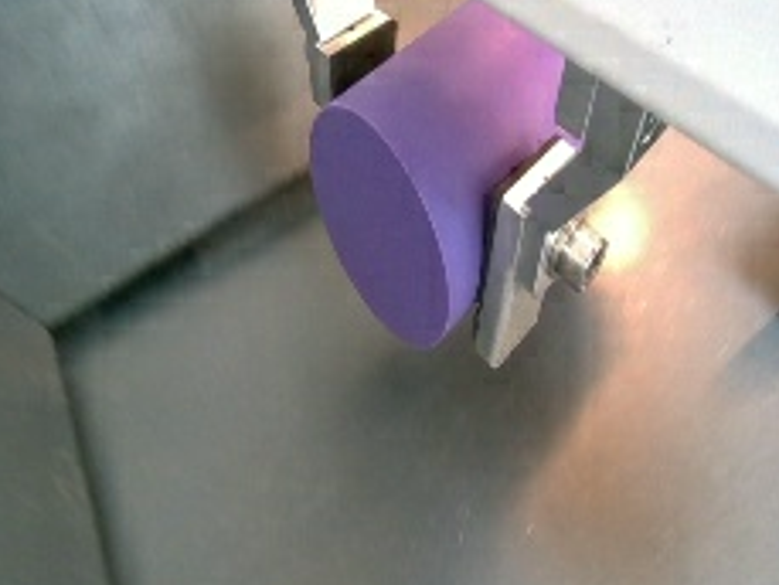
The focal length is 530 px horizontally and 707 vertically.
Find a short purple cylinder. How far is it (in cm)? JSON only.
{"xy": [406, 164], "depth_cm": 11.6}
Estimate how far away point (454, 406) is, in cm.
16.5
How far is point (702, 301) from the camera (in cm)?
17.7
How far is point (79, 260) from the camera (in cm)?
18.1
